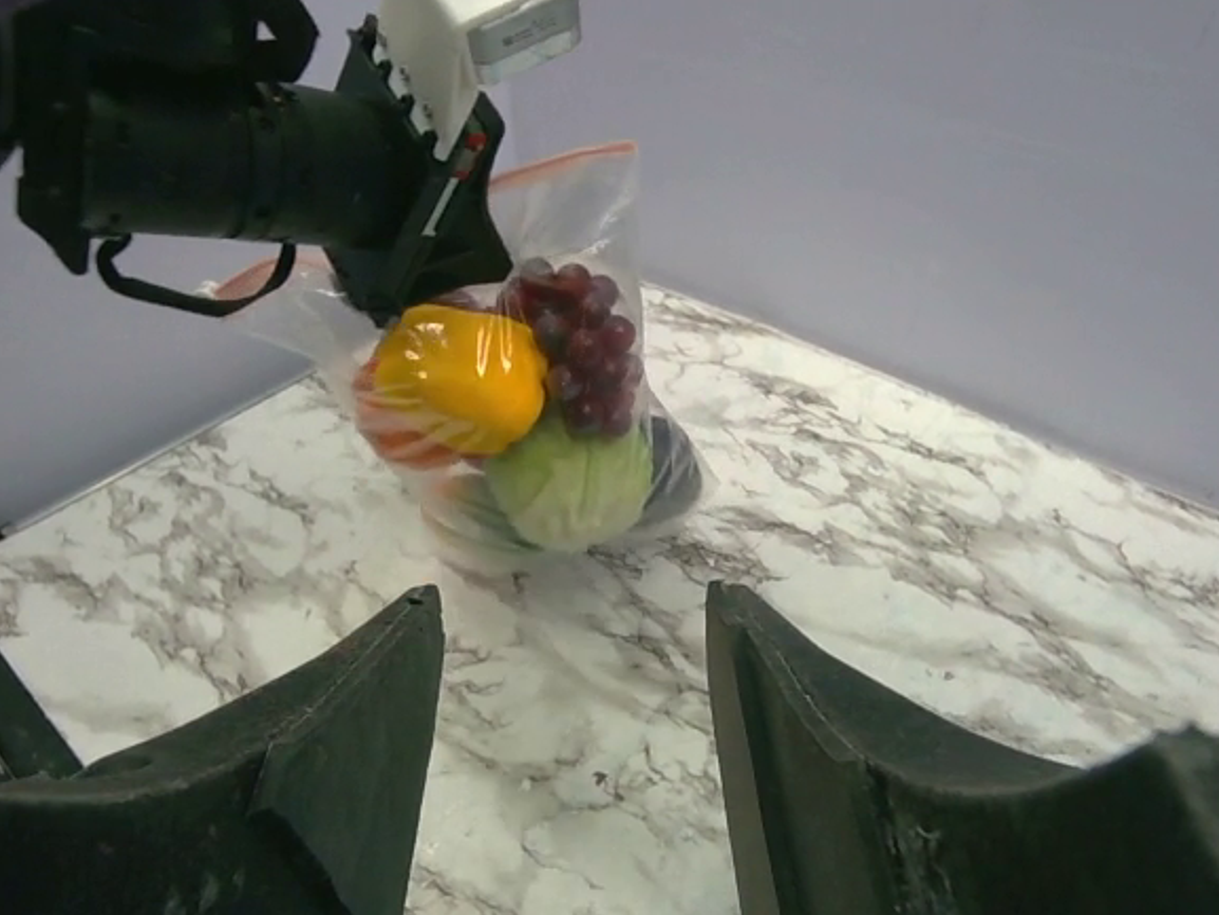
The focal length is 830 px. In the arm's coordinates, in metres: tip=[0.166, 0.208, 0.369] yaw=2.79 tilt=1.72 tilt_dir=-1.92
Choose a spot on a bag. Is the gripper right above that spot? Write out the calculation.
Bag: at (512, 408)
Where the gripper would land: below the image
Error right in the image: about -0.048 m
Error up in the image: about 0.245 m
Image right, in the arm's axes = (cos(yaw), sin(yaw)) = (cos(2.79), sin(2.79)) = (-0.939, 0.344)
Image up, in the arm's axes = (-sin(yaw), cos(yaw)) = (-0.344, -0.939)
Move = error right * image right + error up * image up = -0.048 * (-0.939, 0.344) + 0.245 * (-0.344, -0.939) = (-0.039, -0.247) m
Goal = tip + move = (0.166, 0.208) + (-0.039, -0.247) = (0.127, -0.039) m
Length of the move = sqrt((-0.039)^2 + (-0.247)^2) = 0.250 m
Lined up (within 0.02 m)? 0.250 >= 0.02, so no
